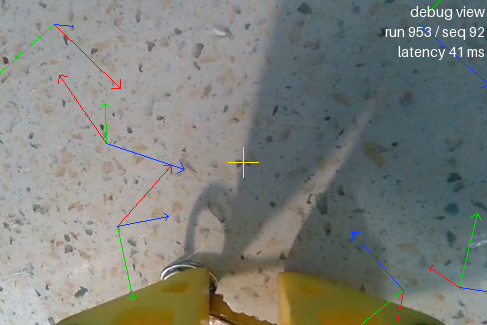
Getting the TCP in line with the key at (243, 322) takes zero centimetres to the left and one centimetre down.
